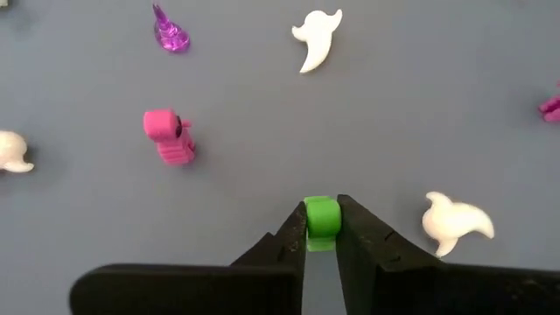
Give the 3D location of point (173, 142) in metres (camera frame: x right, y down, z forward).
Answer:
(-0.042, -0.007, 0.108)

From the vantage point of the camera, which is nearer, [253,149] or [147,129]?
[147,129]

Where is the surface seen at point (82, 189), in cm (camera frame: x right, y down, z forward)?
(-9.0, 1.3, 12.6)

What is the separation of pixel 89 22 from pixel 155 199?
113mm

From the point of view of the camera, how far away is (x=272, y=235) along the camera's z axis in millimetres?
72

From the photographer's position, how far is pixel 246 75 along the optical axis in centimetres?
14.6

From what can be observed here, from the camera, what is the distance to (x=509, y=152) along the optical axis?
132mm

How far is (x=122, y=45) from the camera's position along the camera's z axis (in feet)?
0.498

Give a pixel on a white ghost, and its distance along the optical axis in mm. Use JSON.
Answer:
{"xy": [455, 222], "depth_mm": 112}

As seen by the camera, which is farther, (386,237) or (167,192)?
(167,192)

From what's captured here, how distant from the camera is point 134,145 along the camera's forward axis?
0.436 feet

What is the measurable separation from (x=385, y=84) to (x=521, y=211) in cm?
8.3

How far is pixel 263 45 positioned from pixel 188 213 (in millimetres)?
95

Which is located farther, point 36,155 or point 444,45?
point 444,45

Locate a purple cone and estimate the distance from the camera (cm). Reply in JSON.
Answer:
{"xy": [168, 32], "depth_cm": 14.8}

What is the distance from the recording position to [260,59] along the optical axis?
149mm

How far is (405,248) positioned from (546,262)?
0.097 metres

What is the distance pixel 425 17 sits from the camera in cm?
15.8

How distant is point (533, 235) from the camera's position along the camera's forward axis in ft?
0.392
